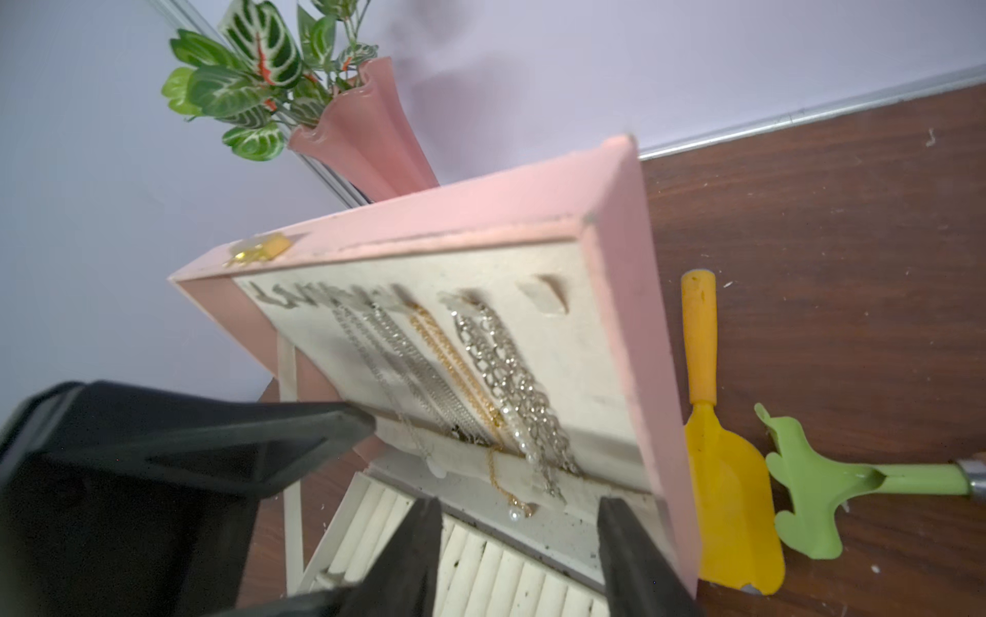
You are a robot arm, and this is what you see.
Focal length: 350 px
fingertips to the yellow scoop seen at x=715, y=454 along approach axis: 10.2 cm
L/R offset to the yellow scoop seen at x=715, y=454: 13.6 cm right
the green rake seen at x=811, y=482 sideways correction: 17.5 cm right
the green rake seen at x=811, y=482 observed depth: 19.9 cm
